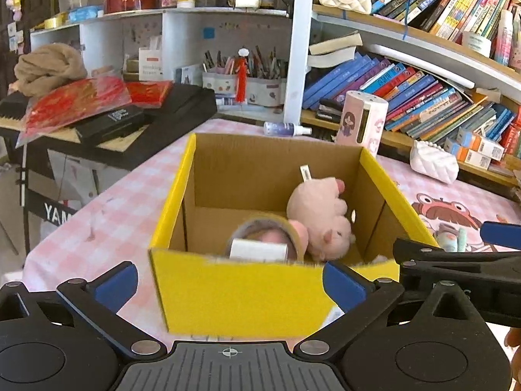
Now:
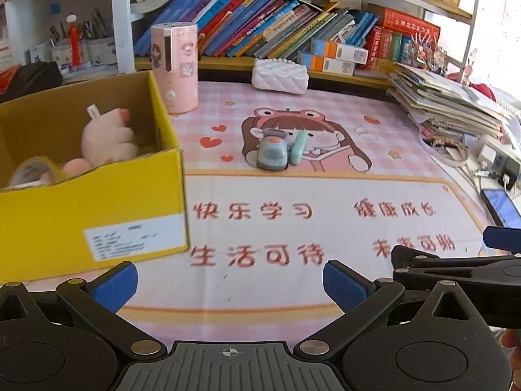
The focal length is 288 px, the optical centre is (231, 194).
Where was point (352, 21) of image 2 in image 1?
[494, 116]
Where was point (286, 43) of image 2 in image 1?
[438, 128]
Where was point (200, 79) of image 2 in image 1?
hidden
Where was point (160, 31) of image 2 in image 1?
[360, 102]
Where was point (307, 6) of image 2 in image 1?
[460, 94]
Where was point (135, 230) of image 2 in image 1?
hidden
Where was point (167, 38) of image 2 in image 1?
[365, 111]
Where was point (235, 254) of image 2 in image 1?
hidden
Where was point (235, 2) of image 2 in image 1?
[401, 77]
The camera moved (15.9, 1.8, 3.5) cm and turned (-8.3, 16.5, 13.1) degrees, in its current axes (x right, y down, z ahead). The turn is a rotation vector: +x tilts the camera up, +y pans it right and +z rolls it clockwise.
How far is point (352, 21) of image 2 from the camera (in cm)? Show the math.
Match in image 1: (494, 116)
Lens distortion: too large to triangulate
Depth ≈ 61.6 cm
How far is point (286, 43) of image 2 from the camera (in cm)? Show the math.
Match in image 1: (438, 128)
Lens distortion: too large to triangulate
Depth ≈ 66.4 cm
